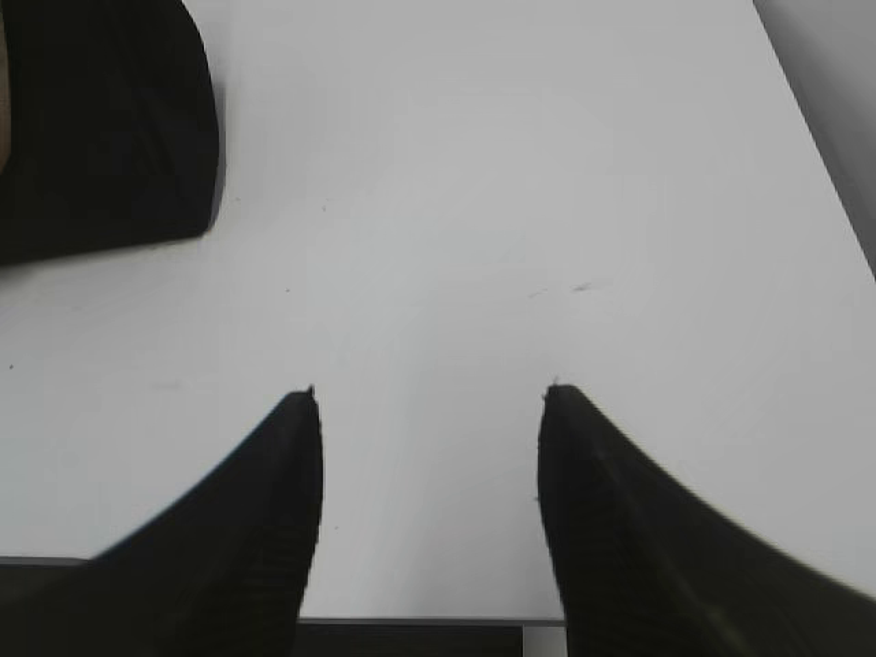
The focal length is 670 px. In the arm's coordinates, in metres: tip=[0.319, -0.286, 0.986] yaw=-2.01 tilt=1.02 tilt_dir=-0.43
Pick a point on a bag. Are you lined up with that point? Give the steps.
Bag: at (114, 160)
Spot straight below the gripper: (433, 635)
Offset right in the picture ≈ -0.170 m
Offset up in the picture ≈ 0.228 m
Picture right, in the arm's axes = (cos(yaw), sin(yaw)) = (cos(-2.01), sin(-2.01)) = (-0.425, -0.905)
Picture up, in the arm's axes = (-sin(yaw), cos(yaw)) = (0.905, -0.425)
Move = offset right × picture right + offset up × picture up = -0.170 × (-0.425, -0.905) + 0.228 × (0.905, -0.425) = (0.279, 0.057) m
Target = tip + move = (0.319, -0.286) + (0.279, 0.057) = (0.598, -0.229) m
Distance to move = √(0.279² + 0.057²) = 0.285 m
Lined up (within 0.02 m)? 0.285 ≥ 0.02, so no
